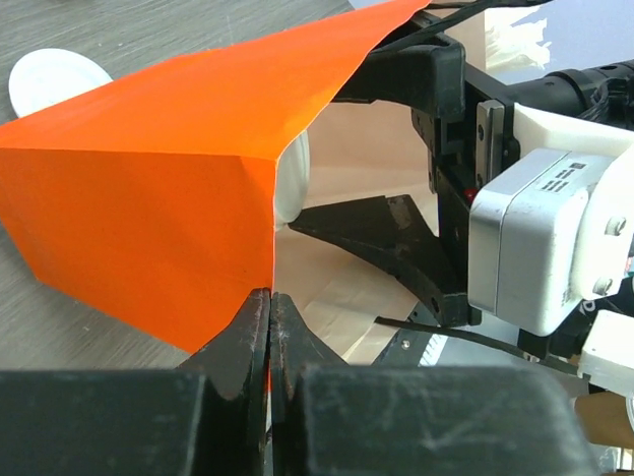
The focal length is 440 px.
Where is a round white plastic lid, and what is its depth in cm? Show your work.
Position in the image: (55, 75)
Endpoints: (9, 91), (89, 60)
Size in the image = sqrt((89 - 9)**2 + (91 - 60)**2) = 86 px
Real size ~ 7.5 cm
Depth = focal length * real size / size in the image = 440 * 7.5 / 86 = 38.4 cm
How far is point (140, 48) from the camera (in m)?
0.459
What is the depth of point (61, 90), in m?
0.388
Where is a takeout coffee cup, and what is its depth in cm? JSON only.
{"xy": [626, 422], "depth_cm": 57.2}
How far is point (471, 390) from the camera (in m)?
0.033
